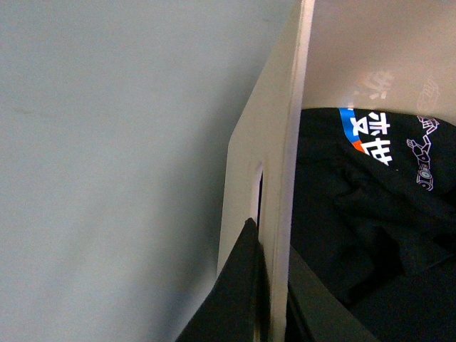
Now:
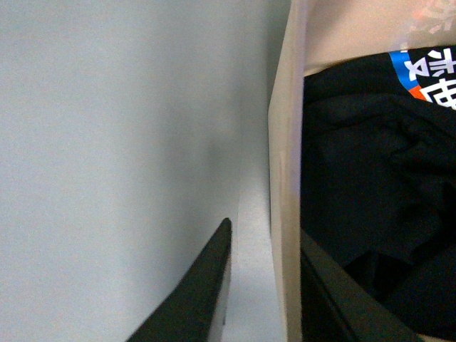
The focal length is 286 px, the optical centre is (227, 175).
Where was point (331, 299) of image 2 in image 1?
on the gripper
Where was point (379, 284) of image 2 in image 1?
out of view
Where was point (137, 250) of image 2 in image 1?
out of view
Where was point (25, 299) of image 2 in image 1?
out of view
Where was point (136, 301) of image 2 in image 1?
out of view
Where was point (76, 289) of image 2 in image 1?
out of view
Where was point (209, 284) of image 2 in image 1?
on the gripper
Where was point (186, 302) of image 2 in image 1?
on the gripper
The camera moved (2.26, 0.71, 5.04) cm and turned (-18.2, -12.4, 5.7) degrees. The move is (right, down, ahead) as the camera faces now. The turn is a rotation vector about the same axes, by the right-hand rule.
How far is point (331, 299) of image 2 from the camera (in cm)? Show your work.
Match in image 1: it moves with the camera, so can't triangulate
Estimated depth ≈ 6.5 cm
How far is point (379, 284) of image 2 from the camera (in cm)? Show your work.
Match in image 1: out of view, so can't triangulate
Estimated depth ≈ 23.1 cm
